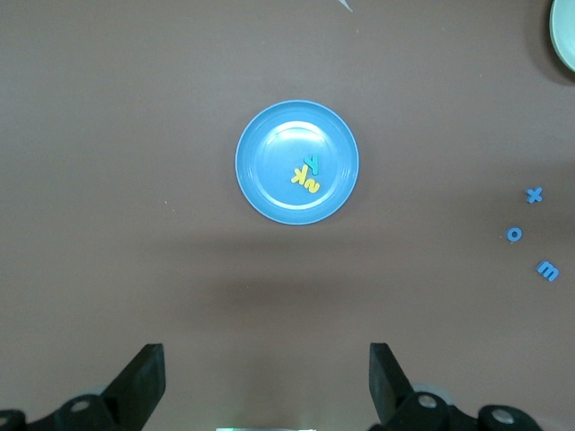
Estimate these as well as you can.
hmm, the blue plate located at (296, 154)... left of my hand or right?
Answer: right
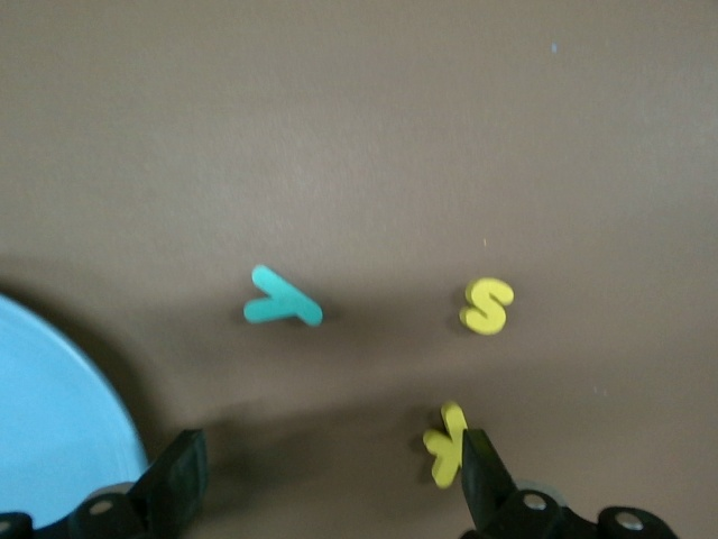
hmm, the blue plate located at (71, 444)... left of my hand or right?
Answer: left
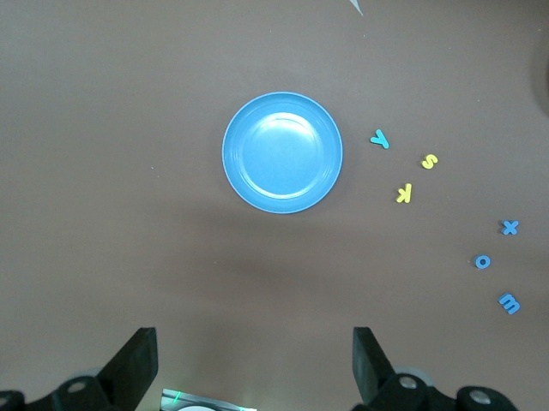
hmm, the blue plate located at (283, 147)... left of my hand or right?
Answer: right
